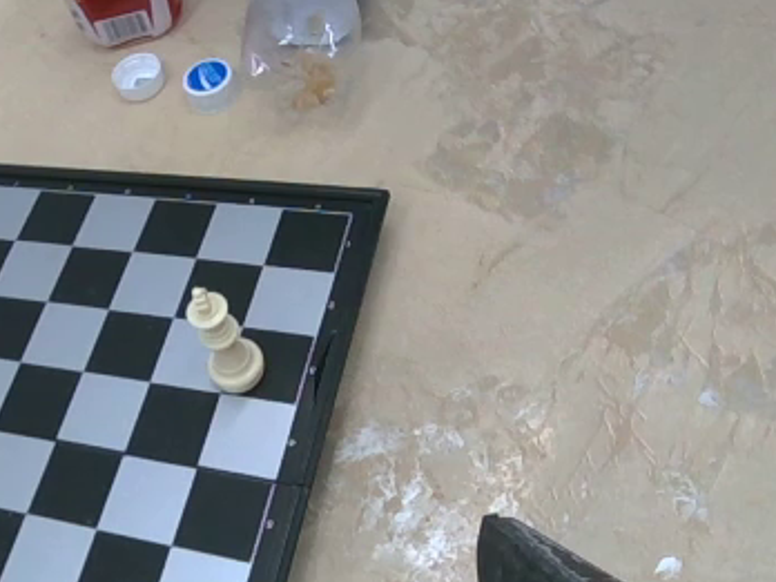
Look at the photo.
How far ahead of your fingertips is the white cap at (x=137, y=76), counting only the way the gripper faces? 0.415 meters
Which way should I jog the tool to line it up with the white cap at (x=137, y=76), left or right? left
